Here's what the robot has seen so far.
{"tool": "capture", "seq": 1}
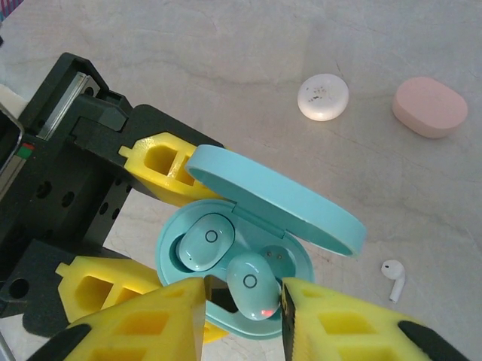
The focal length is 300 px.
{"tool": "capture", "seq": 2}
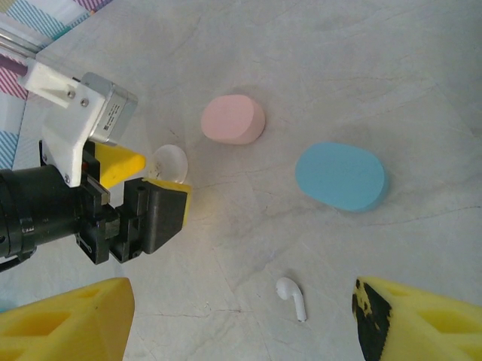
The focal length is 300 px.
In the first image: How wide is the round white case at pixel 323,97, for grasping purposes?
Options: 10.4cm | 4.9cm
4.9cm
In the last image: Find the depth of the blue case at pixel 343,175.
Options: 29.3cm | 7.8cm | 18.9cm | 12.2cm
18.9cm
